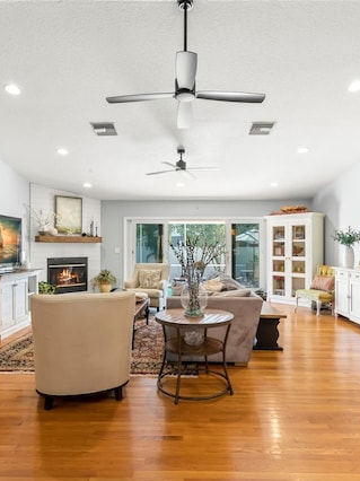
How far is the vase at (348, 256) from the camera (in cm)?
569.5
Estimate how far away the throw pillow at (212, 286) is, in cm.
471.7
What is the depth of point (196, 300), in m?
2.900
